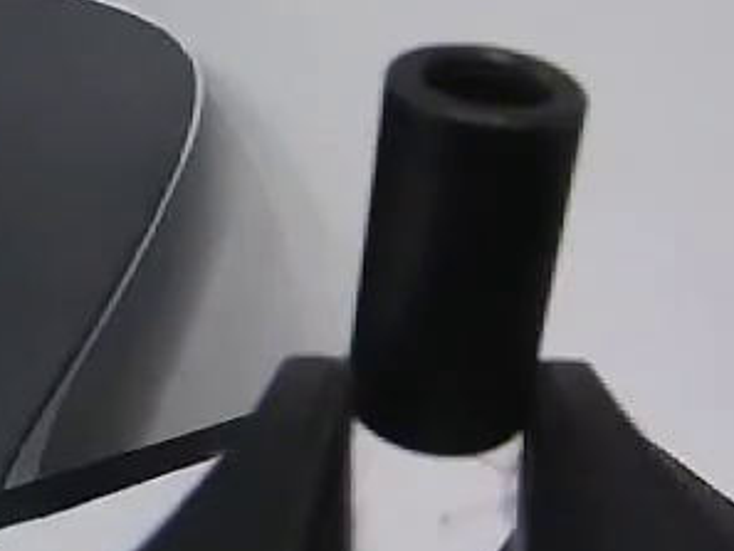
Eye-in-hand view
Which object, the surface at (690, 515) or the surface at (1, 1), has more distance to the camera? the surface at (1, 1)
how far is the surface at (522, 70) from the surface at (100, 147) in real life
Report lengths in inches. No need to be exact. 37 inches
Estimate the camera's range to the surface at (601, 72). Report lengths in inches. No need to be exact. 31 inches
